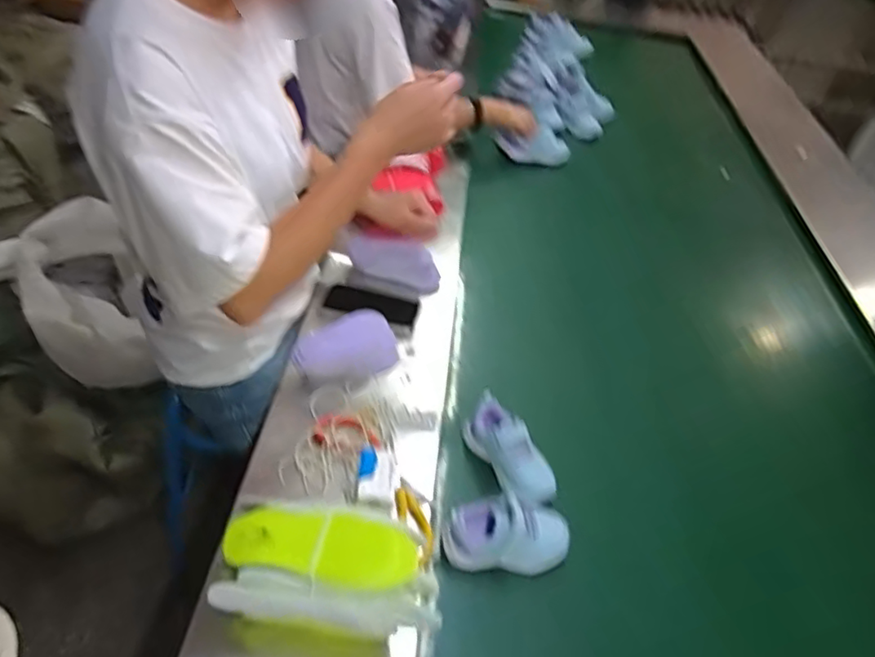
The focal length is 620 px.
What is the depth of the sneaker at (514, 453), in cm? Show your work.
Opposite edges: (475, 407), (552, 501)
Physical size across the line of sight ≈ 16.6 cm
Size in the image = √((552 − 475)² + (501 − 407)²) = 122 px
Depth = focal length × physical size ÷ size in the image = 620 × 16.6 ÷ 122 = 84.4 cm
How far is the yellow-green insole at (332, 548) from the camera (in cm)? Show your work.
Opposite edges: (228, 525), (420, 562)
Physical size across the line of sight ≈ 18.5 cm
Size in the image = √((420 − 228)² + (562 − 525)²) = 196 px
Depth = focal length × physical size ÷ size in the image = 620 × 18.5 ÷ 196 = 58.5 cm
